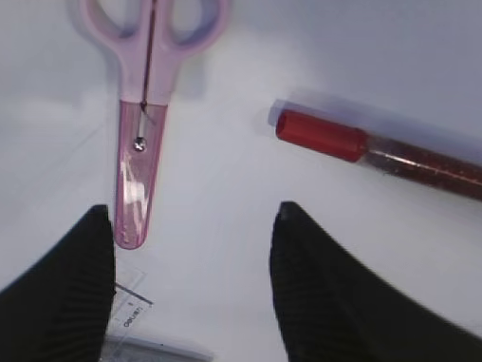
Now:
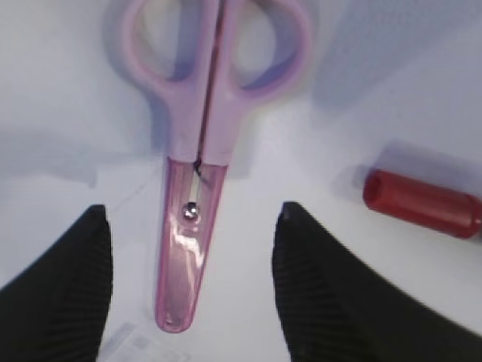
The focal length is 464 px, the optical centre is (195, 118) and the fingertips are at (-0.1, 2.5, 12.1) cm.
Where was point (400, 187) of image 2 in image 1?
[303, 123]
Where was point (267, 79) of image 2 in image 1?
[196, 37]
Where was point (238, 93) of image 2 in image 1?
[173, 47]
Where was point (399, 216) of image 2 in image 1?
[302, 144]
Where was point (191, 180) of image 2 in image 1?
[139, 117]
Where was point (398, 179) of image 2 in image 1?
[301, 116]
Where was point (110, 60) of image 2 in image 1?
[70, 20]
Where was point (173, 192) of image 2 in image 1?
[124, 127]
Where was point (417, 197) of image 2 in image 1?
[315, 128]
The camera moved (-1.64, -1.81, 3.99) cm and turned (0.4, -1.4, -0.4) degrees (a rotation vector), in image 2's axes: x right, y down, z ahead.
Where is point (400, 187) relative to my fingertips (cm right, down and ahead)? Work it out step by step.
Match in image 1: (303, 123)
Lens distortion: small
Without the rotation = (303, 123) rotated by (-0.4, 1.4, 0.4) degrees = (315, 127)
Parallax in x = 315 - 400 = -85 px
Pixels from centre = 315 - 195 = 120 px
Depth = (focal length × move right - pixels from centre × move ahead) / parallax = (464 × (-1.64) - 120 × 3.99) / (-85) = (-760.96 - 478.8) / (-85) = -1239.76 / (-85) = 14.6 cm
Right of the camera = (x - centre x) × depth / focal length = (400 - 195) × 14.6 / 464 = 6.5 cm
Down from the camera = (y - centre y) × depth / focal length = (187 - 118) × 14.6 / 464 = 2.2 cm
From the fingertips = (right, down, depth) - fingertips = (6.5, 2.2, 14.6) - (-0.1, 2.5, 12.1) = (6.6, -0.3, 2.5) cm
Between the fingers? no
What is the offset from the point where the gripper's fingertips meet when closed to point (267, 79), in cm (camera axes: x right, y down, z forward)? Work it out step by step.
Match in image 1: (196, 37)
Lens distortion: small
Without the rotation = (196, 37) rotated by (-0.4, 1.4, 0.4) degrees = (208, 40)
Parallax in x = 208 - 267 = -59 px
Pixels from centre = 208 - 195 = 13 px
Depth = (focal length × move right - pixels from centre × move ahead) / parallax = (464 × (-1.64) - 13 × 3.99) / (-59) = (-760.96 - 51.87) / (-59) = -812.83 / (-59) = 13.8 cm
Right of the camera = (x - centre x) × depth / focal length = (267 - 195) × 13.8 / 464 = 2.1 cm
Down from the camera = (y - centre y) × depth / focal length = (79 - 118) × 13.8 / 464 = -1.2 cm
From the fingertips = (right, down, depth) - fingertips = (2.1, -1.2, 13.8) - (-0.1, 2.5, 12.1) = (2.2, -3.7, 1.7) cm
Between the fingers? no
